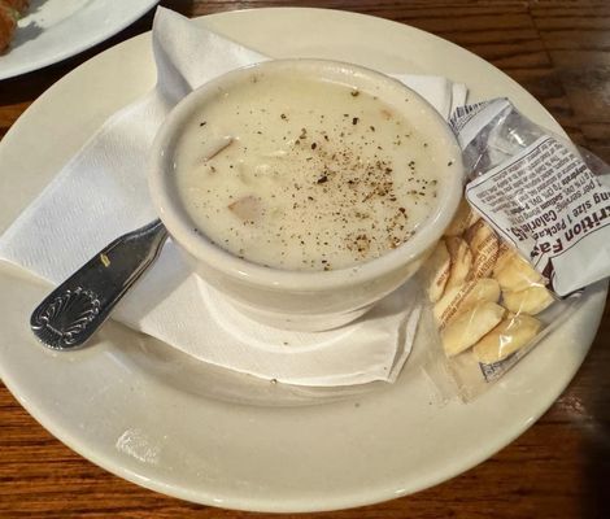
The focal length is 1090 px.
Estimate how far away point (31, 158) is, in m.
0.394
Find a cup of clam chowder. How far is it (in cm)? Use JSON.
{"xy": [305, 187], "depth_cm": 36.5}
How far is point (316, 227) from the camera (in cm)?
35.3
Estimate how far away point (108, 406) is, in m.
0.326
